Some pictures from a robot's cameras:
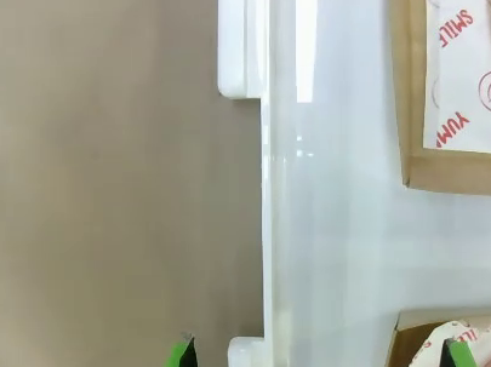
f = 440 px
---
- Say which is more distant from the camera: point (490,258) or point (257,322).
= point (257,322)
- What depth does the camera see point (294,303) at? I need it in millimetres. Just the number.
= 188
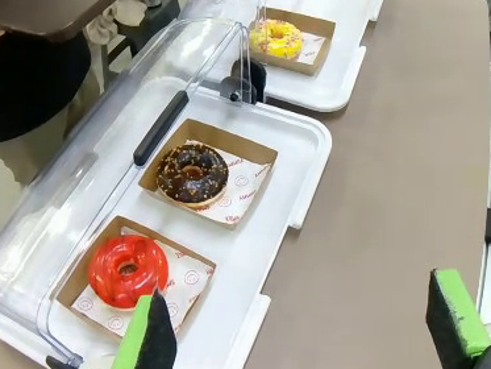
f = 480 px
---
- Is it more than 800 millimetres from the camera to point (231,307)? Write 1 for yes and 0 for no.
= 0
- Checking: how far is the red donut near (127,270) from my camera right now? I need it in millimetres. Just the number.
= 528
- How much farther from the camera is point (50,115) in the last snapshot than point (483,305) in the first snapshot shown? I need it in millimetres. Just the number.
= 692
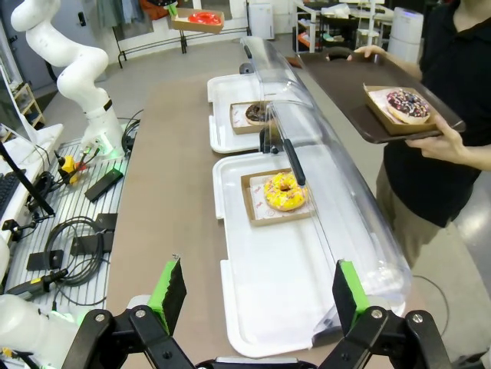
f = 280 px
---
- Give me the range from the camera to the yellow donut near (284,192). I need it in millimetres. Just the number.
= 587
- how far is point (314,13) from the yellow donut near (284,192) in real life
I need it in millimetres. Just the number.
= 2872
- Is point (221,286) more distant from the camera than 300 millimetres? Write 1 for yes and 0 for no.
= 1
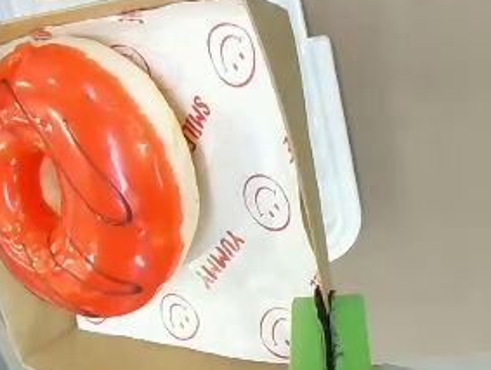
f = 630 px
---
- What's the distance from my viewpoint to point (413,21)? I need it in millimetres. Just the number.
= 428
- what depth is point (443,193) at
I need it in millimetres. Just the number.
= 480
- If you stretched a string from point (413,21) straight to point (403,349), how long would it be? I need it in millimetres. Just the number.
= 300
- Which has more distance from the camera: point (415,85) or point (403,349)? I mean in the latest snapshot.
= point (403,349)
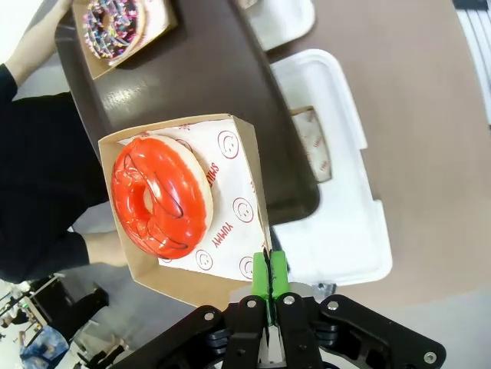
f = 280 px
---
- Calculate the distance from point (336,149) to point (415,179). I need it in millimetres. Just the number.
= 160
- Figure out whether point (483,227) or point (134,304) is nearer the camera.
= point (483,227)
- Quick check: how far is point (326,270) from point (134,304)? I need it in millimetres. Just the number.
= 2883
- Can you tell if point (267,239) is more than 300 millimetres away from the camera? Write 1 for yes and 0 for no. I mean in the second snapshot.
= 1
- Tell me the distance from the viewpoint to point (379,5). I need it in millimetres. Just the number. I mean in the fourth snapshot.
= 428
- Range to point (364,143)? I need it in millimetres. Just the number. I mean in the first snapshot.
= 174
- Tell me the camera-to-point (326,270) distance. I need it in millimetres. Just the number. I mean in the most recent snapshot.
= 559
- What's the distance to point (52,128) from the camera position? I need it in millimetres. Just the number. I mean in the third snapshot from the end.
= 1110
